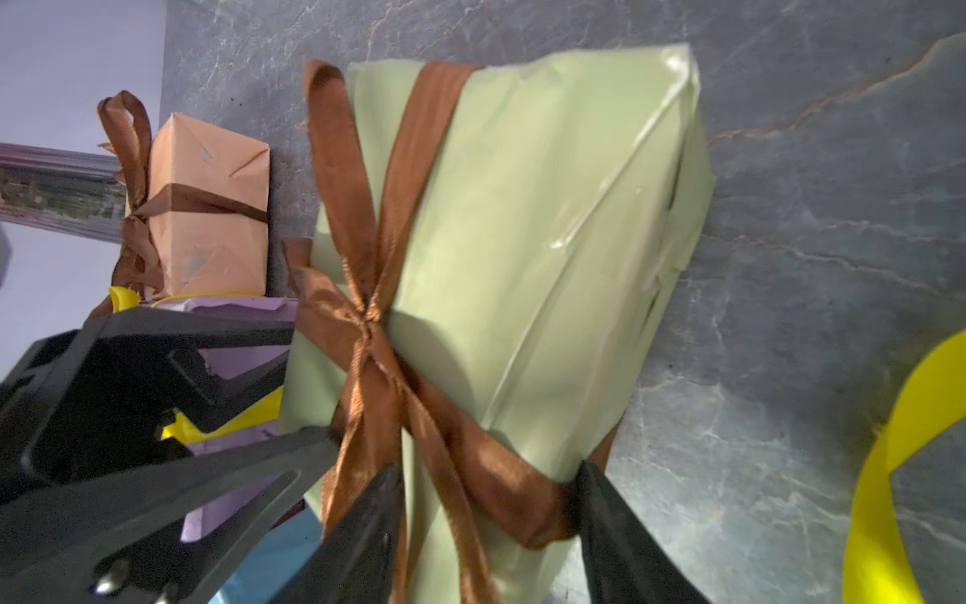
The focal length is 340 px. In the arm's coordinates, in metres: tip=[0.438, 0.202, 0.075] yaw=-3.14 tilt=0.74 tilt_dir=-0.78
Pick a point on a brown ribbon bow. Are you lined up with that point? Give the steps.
Brown ribbon bow: at (353, 345)
Going straight down, the gripper lands at: (487, 486)
Error right in the picture ~ -0.045 m
Error up in the picture ~ 0.035 m
Picture right, in the arm's axes = (cos(yaw), sin(yaw)) = (cos(-3.14), sin(-3.14)) = (-1.000, -0.002)
Picture up, in the arm's axes = (-sin(yaw), cos(yaw)) = (0.002, -1.000)
Move = error right * picture right + error up * picture up = -0.045 * (-1.000, -0.002) + 0.035 * (0.002, -1.000) = (0.045, -0.035) m
Goal = tip + move = (0.438, 0.202) + (0.045, -0.035) = (0.483, 0.167) m
Distance to move = sqrt(0.045**2 + (-0.035)**2) = 0.057 m
Lined up (within 0.02 m)? 0.057 >= 0.02, so no
